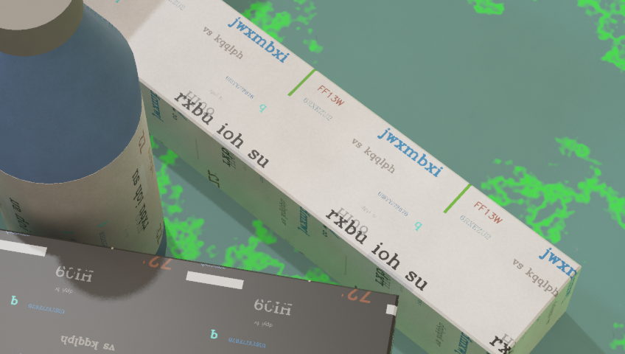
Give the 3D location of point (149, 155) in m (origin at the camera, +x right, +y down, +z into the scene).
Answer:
(-0.052, -0.007, 0.510)

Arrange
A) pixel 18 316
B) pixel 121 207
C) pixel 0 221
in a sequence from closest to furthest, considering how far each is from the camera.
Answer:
pixel 18 316, pixel 121 207, pixel 0 221

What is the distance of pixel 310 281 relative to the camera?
1.570ft

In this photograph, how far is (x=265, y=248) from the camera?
57.1 cm

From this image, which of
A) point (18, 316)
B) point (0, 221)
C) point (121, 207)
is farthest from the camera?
point (0, 221)

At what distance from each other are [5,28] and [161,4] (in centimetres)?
15.7

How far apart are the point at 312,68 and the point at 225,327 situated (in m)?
0.124

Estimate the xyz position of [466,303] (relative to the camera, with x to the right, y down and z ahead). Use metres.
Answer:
(0.050, 0.041, 0.519)

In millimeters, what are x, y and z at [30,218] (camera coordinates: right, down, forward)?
(-88, 13, 498)

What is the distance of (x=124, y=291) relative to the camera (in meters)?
0.477

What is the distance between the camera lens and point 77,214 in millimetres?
492

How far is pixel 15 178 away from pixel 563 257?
0.180 meters

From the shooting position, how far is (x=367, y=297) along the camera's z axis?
47.6 centimetres

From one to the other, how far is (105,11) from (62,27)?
145 mm

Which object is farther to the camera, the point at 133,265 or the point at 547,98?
the point at 547,98

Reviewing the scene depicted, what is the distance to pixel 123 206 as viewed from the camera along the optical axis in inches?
19.82

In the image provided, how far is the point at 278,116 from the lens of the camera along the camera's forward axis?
55.2cm

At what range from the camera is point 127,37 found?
0.566 m

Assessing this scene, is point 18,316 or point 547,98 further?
point 547,98

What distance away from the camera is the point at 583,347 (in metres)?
0.554

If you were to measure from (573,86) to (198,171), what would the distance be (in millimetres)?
144

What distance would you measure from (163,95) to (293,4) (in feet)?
0.284
